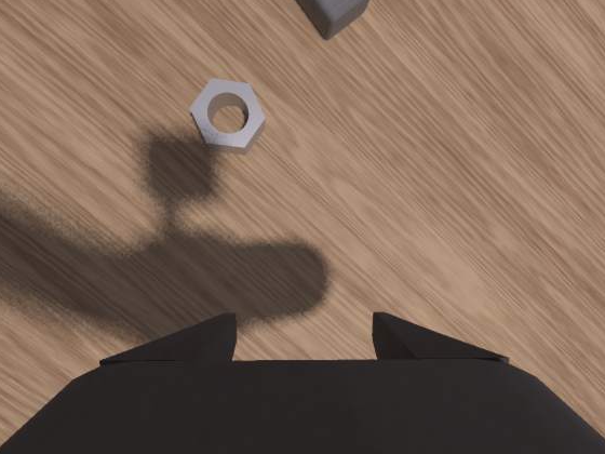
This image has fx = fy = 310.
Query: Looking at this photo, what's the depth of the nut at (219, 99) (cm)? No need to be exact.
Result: 19 cm.
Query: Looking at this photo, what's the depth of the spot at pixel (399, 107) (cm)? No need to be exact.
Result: 22 cm.
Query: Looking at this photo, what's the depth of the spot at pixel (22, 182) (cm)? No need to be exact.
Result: 19 cm.
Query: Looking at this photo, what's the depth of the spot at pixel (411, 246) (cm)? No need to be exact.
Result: 22 cm.
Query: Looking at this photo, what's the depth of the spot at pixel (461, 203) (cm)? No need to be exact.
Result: 23 cm.
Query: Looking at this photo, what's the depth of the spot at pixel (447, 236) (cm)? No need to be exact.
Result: 23 cm.
